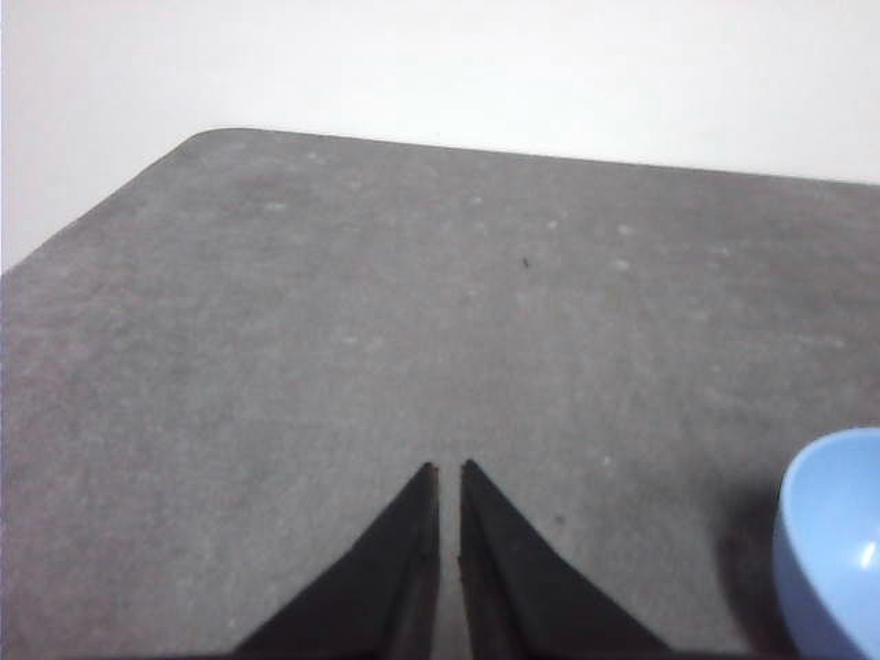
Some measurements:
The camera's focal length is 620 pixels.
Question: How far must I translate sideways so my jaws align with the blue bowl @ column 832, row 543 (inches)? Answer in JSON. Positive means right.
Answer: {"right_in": 5.9}

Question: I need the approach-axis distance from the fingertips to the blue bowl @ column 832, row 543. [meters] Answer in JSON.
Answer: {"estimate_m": 0.097}

